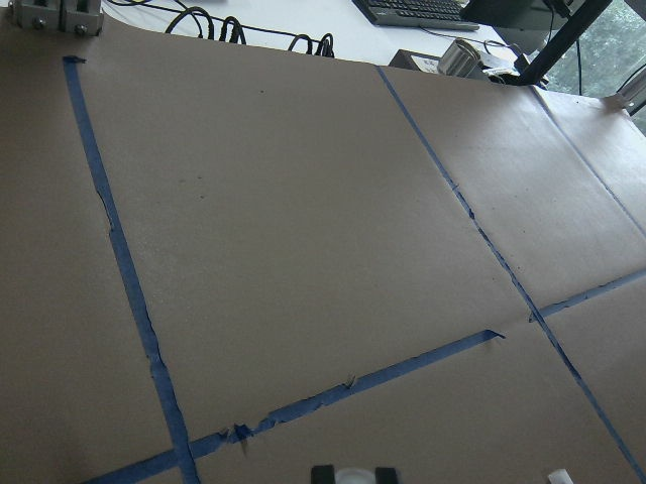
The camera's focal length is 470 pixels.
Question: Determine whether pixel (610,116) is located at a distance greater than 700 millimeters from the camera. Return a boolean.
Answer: True

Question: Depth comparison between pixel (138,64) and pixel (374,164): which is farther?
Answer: Pixel (374,164)

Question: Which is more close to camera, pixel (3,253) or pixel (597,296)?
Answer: Pixel (3,253)

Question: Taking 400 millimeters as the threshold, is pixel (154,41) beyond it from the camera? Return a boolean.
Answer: True

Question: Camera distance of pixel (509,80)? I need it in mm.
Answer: 1092 millimeters

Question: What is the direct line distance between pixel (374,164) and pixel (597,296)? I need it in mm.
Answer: 331 millimeters

